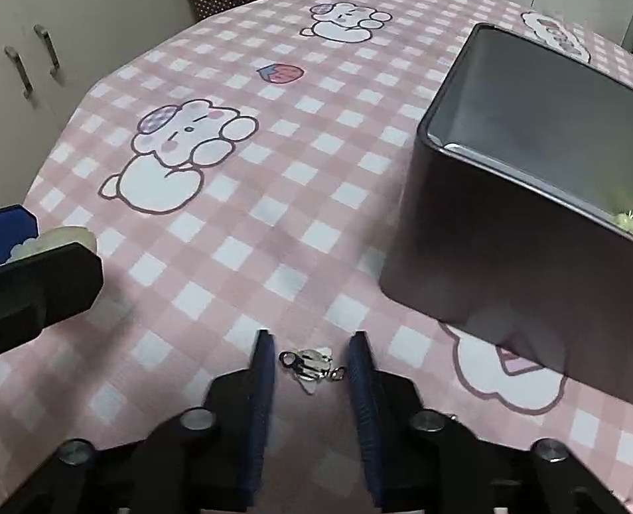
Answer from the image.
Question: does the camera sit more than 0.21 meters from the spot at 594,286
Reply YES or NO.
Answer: NO

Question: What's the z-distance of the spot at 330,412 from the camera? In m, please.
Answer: around 0.119 meters

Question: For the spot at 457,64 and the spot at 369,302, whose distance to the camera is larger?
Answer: the spot at 369,302

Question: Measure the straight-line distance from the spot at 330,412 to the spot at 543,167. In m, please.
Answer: around 0.145 meters

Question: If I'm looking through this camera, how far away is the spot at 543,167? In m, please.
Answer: around 0.169 meters

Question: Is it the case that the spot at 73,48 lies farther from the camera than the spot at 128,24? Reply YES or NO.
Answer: NO

